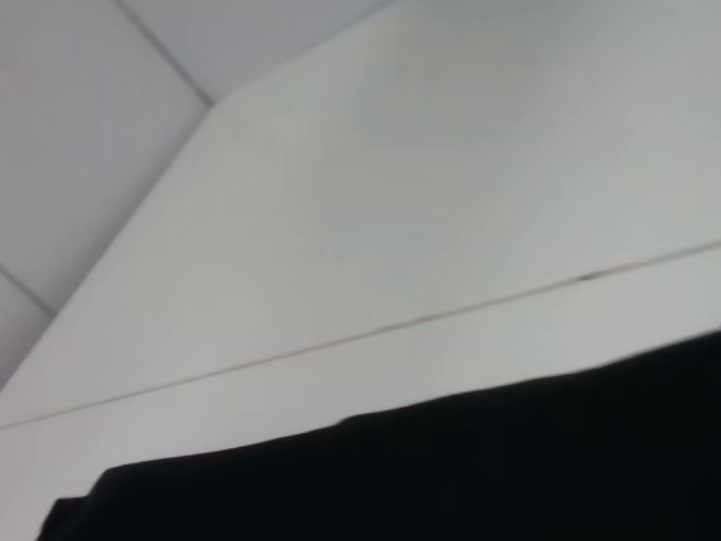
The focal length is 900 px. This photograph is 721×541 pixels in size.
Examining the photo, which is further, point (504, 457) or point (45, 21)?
point (45, 21)

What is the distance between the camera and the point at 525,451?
409 millimetres

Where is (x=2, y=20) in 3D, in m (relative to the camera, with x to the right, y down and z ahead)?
(-0.425, -0.297, 1.081)

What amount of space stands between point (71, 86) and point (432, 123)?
577mm

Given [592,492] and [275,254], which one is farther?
[275,254]

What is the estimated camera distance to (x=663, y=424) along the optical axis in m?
0.371

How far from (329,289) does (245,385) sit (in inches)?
3.57

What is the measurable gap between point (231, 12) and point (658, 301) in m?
0.872

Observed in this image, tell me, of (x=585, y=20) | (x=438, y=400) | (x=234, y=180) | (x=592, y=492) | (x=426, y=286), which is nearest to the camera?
(x=592, y=492)

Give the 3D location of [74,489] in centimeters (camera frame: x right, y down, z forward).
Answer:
(-21.2, 16.2, 68.6)

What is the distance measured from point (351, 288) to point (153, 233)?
1.529ft

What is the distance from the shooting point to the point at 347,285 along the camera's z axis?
64.7 cm

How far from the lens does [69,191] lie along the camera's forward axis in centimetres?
111.7

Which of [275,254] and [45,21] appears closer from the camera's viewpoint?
[275,254]

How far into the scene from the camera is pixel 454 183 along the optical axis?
25.77 inches

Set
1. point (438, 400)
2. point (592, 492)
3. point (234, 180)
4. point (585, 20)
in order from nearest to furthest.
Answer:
1. point (592, 492)
2. point (438, 400)
3. point (585, 20)
4. point (234, 180)

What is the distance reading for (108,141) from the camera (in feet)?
3.829

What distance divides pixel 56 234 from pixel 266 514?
696 mm

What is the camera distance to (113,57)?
1.188 meters

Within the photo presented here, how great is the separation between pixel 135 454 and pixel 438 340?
0.264 meters

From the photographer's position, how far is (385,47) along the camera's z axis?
997mm

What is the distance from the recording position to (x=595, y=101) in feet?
2.002

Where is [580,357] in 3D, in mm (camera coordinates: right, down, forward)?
(106, 42, 437)
